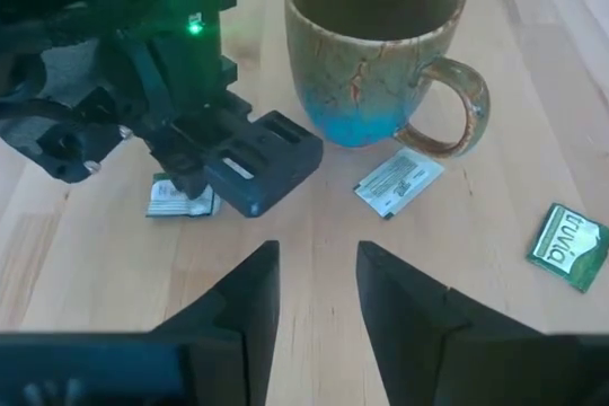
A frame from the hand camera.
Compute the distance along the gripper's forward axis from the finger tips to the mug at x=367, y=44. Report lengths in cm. That'd be 10.3 cm.
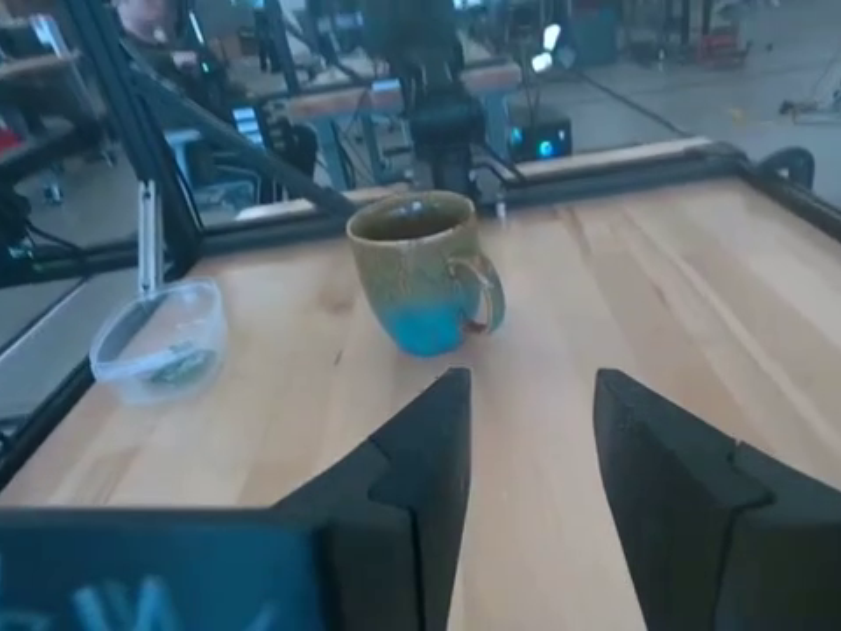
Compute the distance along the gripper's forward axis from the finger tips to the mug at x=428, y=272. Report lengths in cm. That'd be 30.0 cm.
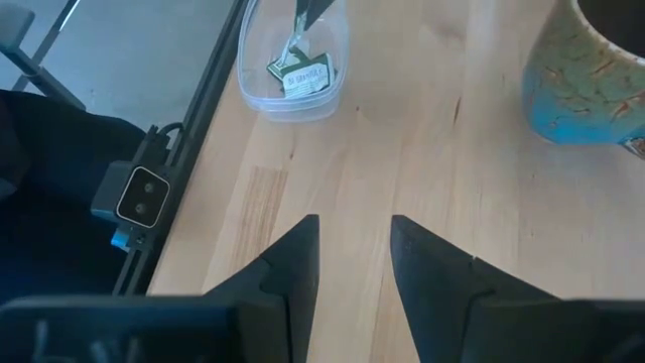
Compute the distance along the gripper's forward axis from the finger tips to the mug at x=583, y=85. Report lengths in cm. That'd be 10.4 cm.
